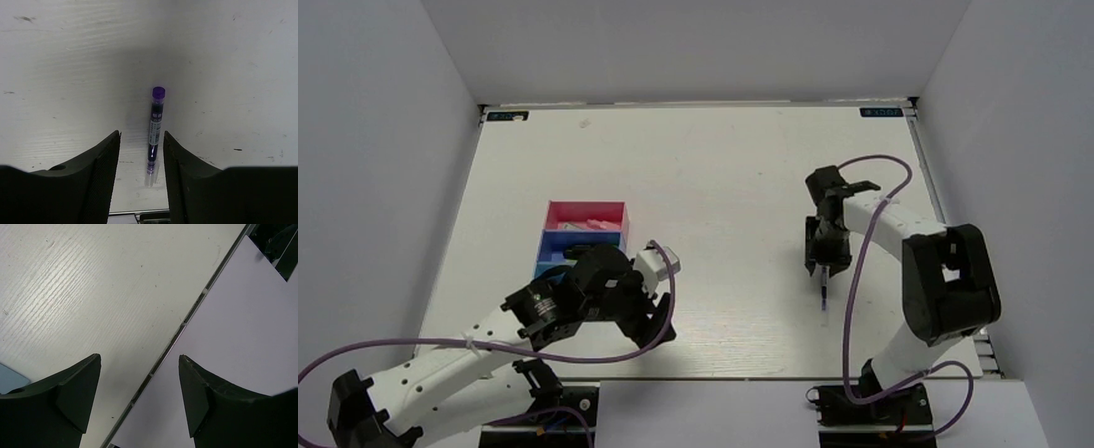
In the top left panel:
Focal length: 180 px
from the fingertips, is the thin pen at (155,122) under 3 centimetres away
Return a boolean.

true

